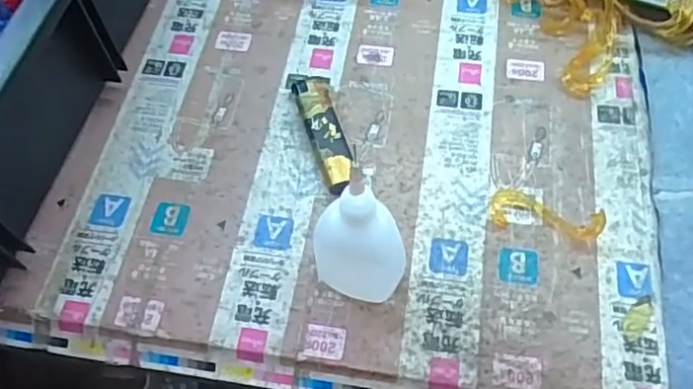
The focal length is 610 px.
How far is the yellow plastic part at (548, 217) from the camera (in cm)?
33.1
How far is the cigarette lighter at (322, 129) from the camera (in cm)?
35.7
